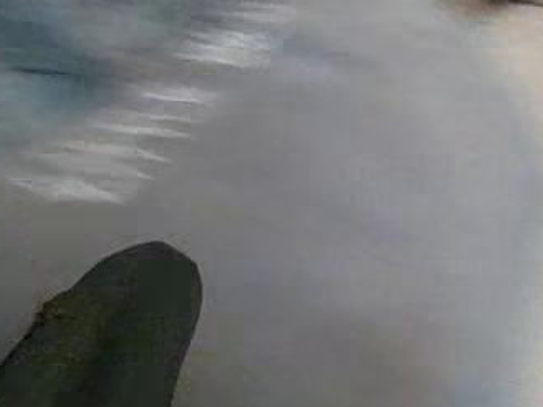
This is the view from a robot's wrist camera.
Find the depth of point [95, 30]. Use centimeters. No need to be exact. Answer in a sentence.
The picture puts point [95, 30] at a depth of 31 centimeters.
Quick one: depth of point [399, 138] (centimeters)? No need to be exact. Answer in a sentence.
In this image, the depth of point [399, 138] is roughly 26 centimeters.
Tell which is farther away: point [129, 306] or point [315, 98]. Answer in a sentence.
Looking at point [129, 306] and point [315, 98], the one further back is point [315, 98].
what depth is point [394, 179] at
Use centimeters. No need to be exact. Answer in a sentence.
Measured from the camera, point [394, 179] is 25 centimeters away.
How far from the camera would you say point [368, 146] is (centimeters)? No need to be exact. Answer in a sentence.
The z-distance from the camera to point [368, 146] is 25 centimeters.
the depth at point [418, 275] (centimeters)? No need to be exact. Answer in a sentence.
From where the picture was taken, point [418, 275] is about 22 centimeters away.
